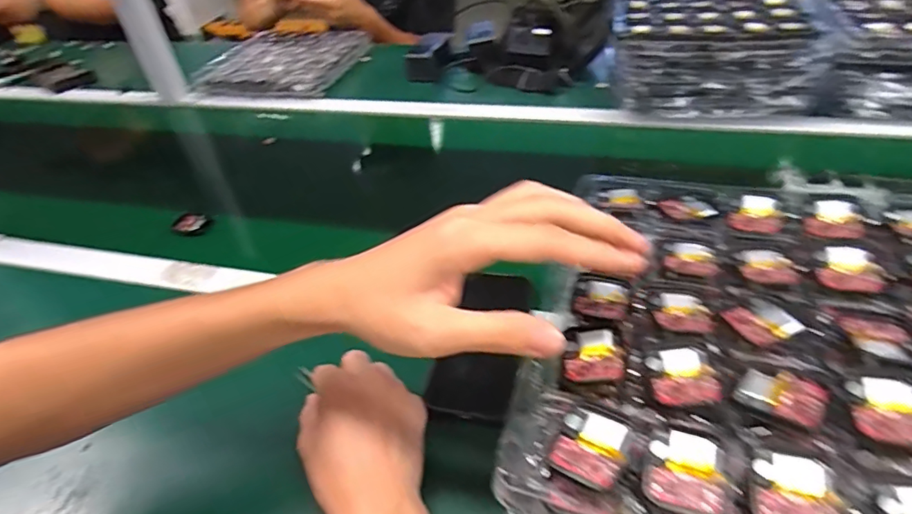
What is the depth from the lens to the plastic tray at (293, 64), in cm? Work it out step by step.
Edge pixels: (192, 87), (371, 44)
True span parallel to the image plane: about 38.7 cm
Span in the image = sqrt((371 - 192)^2 + (87 - 44)^2) = 184 px
Focal length: about 520 px
Depth = focal length * true span / span in the image = 520 * 38.7 / 184 = 109.4 cm
